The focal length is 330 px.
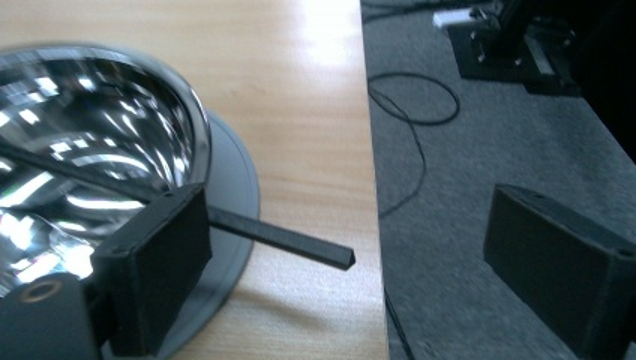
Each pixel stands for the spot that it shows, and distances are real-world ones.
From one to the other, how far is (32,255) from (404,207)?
2.736ft

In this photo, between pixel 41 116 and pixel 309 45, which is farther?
pixel 309 45

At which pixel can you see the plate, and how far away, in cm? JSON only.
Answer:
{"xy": [236, 186], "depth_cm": 16.8}

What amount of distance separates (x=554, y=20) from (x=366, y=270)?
164.5cm

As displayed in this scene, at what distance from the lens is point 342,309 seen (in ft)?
0.469

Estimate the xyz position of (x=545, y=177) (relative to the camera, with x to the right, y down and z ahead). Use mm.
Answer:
(676, -5, 960)

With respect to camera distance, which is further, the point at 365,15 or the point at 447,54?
the point at 365,15

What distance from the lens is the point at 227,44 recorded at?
235mm

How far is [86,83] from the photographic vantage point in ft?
0.507

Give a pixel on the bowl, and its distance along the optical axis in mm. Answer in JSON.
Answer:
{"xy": [113, 141], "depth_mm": 165}

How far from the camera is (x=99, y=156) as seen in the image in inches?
6.50

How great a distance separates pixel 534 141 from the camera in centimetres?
103.1

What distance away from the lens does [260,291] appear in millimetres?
145

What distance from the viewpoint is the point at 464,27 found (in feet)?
4.268

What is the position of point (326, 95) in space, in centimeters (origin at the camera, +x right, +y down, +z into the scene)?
(0.6, -5.5, 21.2)

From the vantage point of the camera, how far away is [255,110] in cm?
20.2

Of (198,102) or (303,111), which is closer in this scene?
(198,102)

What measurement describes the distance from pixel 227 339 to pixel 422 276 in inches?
29.22

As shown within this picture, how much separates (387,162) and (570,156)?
1.906 ft
